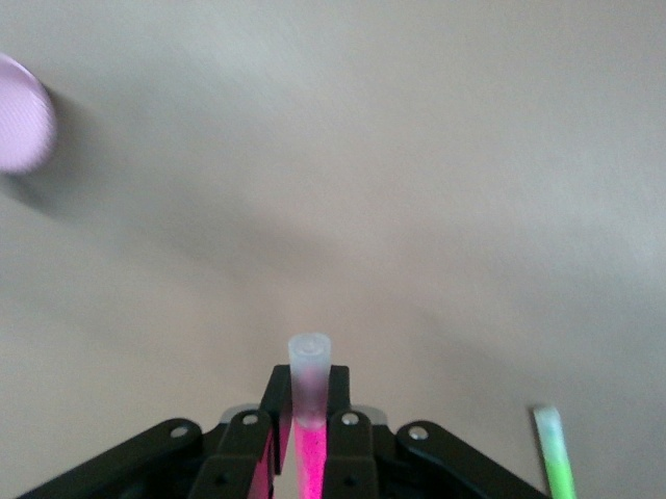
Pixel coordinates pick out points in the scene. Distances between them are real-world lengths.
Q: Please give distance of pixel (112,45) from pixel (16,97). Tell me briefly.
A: I'd say 7.1 centimeters.
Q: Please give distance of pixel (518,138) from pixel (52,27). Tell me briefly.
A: I'd say 31.8 centimeters.
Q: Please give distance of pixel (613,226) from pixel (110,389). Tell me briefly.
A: I'd say 39.7 centimeters.
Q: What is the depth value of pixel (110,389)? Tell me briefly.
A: Close to 34.1 centimeters.
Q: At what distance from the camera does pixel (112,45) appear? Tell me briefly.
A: 27.1 centimeters.
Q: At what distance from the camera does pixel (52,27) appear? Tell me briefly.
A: Looks like 27.5 centimeters.
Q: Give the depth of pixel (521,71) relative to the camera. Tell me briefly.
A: Maybe 23.2 centimeters.
